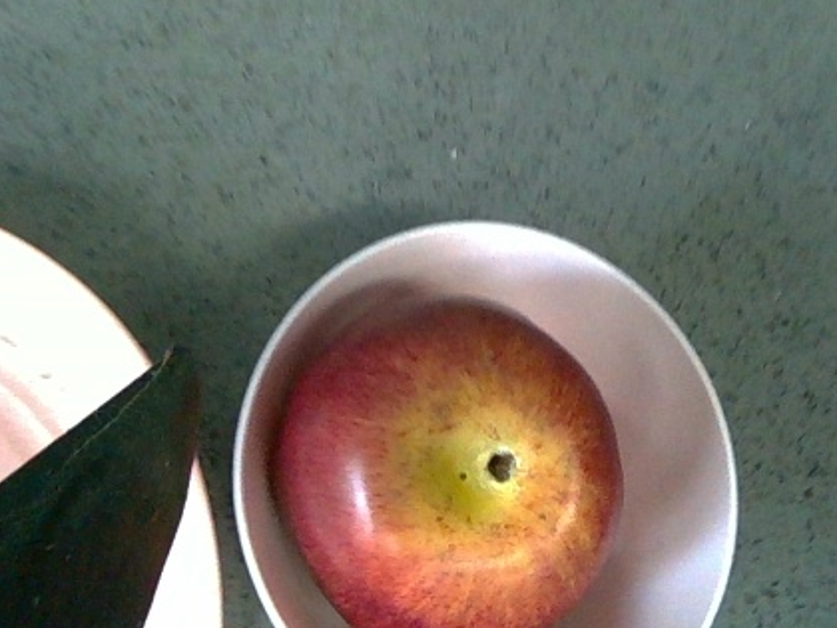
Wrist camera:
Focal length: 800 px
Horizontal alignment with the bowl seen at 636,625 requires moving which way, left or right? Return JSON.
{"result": "right"}
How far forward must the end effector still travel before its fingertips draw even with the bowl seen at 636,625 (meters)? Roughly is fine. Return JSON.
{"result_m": 0.03}
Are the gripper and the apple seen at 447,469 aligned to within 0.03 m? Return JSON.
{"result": false}
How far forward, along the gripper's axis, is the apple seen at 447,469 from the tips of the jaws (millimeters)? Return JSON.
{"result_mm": 31}
